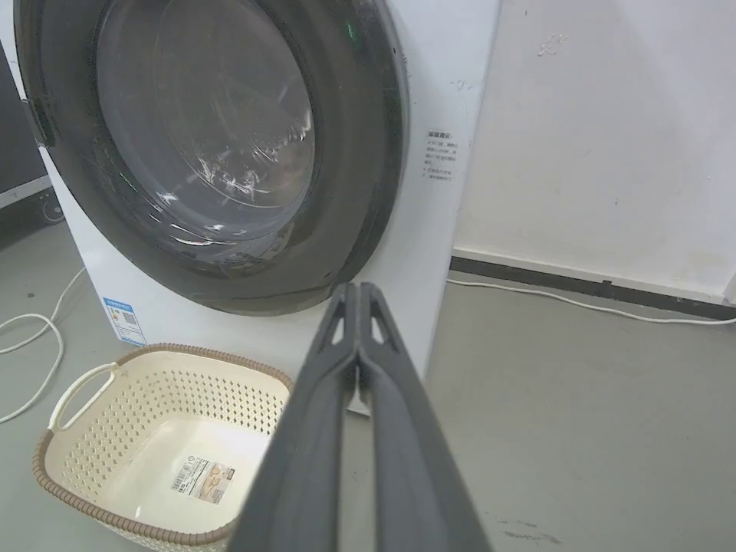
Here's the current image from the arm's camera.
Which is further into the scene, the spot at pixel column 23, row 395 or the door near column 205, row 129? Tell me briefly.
Looks like the spot at pixel column 23, row 395.
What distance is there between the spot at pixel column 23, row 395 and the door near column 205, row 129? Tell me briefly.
roughly 62.2 centimetres
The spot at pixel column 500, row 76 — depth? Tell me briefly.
Approximately 77.8 centimetres.
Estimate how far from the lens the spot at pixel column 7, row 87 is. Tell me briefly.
It's roughly 91.7 centimetres from the lens.
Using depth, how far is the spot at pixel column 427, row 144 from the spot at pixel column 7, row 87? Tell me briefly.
Estimated: 123.2 centimetres.
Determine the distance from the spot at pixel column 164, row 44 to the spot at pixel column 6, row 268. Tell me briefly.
roughly 99.2 centimetres
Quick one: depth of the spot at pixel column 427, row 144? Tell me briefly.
The depth is 36.5 centimetres.
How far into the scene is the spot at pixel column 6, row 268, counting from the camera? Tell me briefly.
Maybe 97.4 centimetres.
